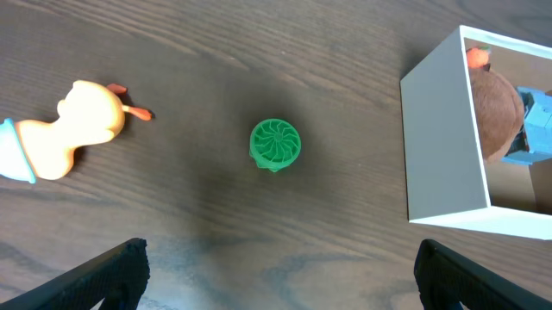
* **range to pixel column 90, row 87:** 24 cm
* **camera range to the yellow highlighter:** not visible
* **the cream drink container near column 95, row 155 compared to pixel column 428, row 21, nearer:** not in the image
* **camera depth of the green round toy:** 28 cm
* **depth to pixel column 470, row 267:** 7 cm
* **depth to the container near column 444, row 147:** 27 cm
